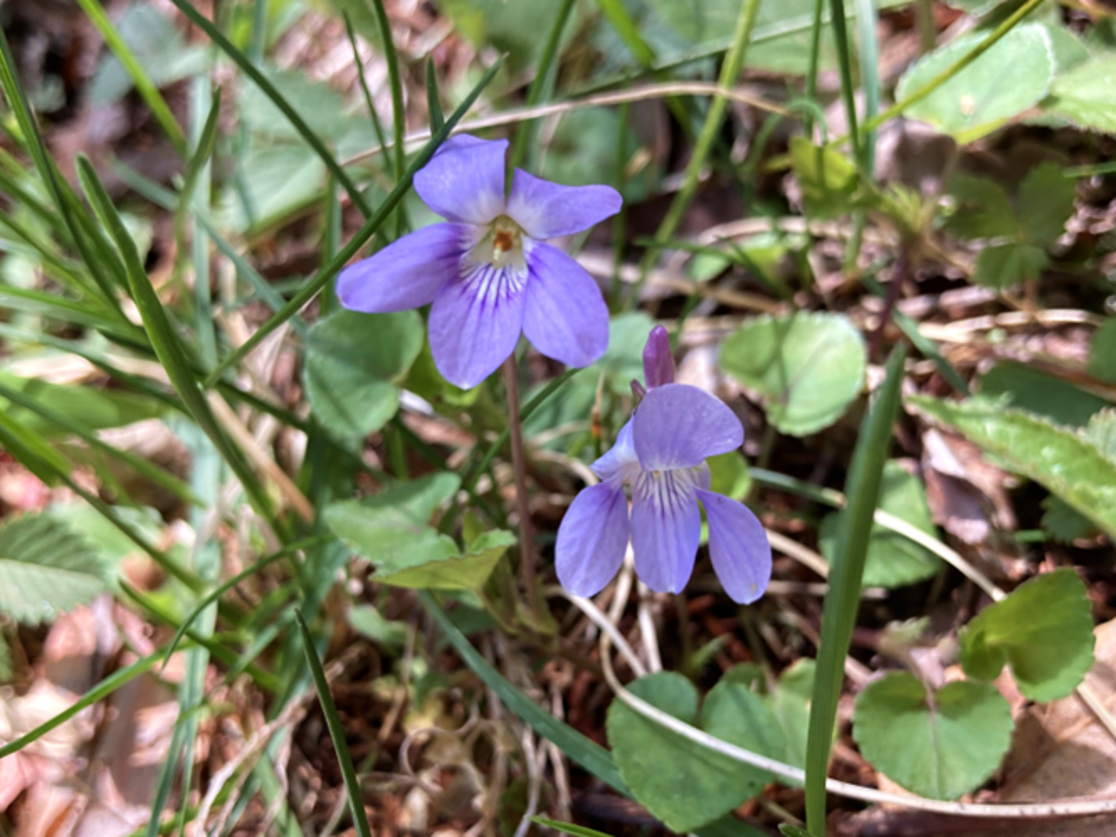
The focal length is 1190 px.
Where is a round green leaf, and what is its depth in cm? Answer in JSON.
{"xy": [684, 762], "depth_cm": 9.9}
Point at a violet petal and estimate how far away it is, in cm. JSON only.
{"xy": [404, 271], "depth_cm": 9.0}
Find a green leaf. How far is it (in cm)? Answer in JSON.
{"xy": [933, 733], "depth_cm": 9.8}
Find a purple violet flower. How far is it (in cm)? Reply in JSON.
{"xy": [489, 266], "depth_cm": 9.7}
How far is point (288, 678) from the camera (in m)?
0.118
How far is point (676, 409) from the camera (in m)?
0.083
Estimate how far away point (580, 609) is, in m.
0.125
